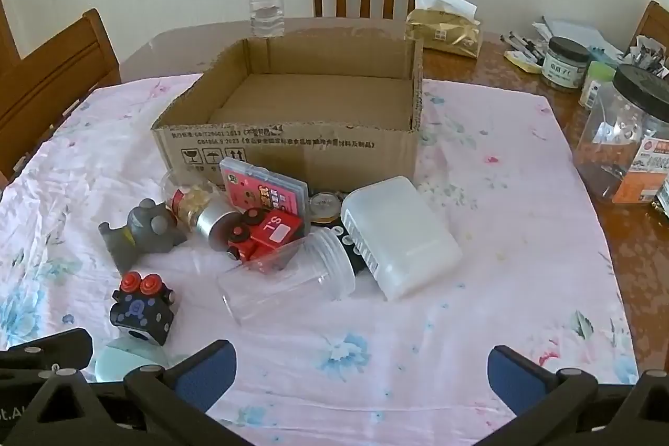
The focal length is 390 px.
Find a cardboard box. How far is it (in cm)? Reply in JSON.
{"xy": [325, 110], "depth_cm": 44.5}
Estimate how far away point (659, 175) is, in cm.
34.2
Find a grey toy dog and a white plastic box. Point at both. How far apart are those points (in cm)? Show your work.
Grey toy dog: pixel (150, 230), depth ≈ 30.1 cm
White plastic box: pixel (404, 242), depth ≈ 28.5 cm
Offset in the image plane ≈ 21.4 cm
Depth offset = 30.1 - 28.5 = 1.6 cm
Total distance = √(offset in the image plane² + depth offset²) = √(21.4² + 1.6²) = 21.5 cm
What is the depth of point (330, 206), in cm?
34.9
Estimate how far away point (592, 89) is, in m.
0.487
